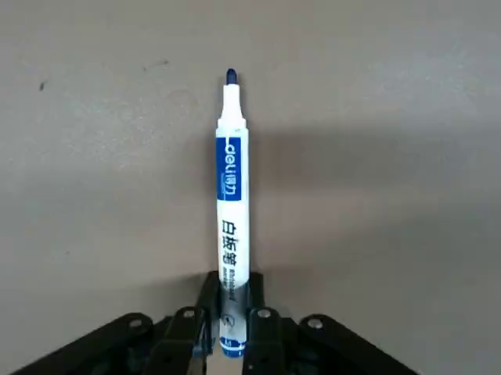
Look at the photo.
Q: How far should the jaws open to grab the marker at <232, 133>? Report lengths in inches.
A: Close to 0.6 in.
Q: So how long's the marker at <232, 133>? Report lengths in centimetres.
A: About 13.4 cm.
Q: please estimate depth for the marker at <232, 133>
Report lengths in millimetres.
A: I'd say 128 mm.
